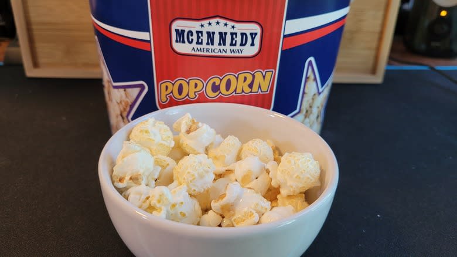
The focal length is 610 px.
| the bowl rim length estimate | 123 mm. |
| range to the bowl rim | 311 mm. |
